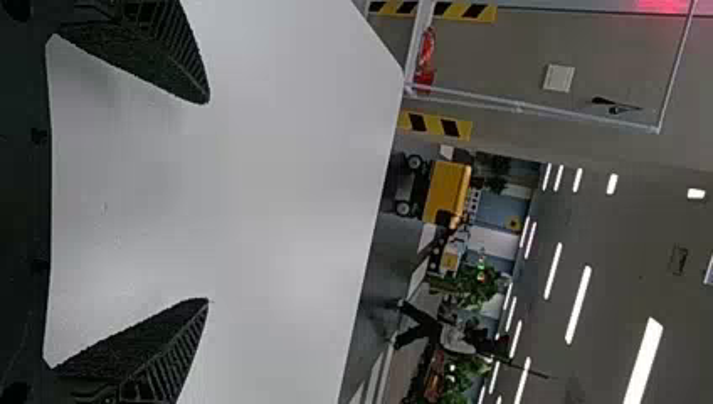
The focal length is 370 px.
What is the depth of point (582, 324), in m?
5.414
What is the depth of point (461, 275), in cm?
951.2
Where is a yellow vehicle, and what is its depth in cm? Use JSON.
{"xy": [434, 204], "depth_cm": 408.3}
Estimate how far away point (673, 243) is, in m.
3.465
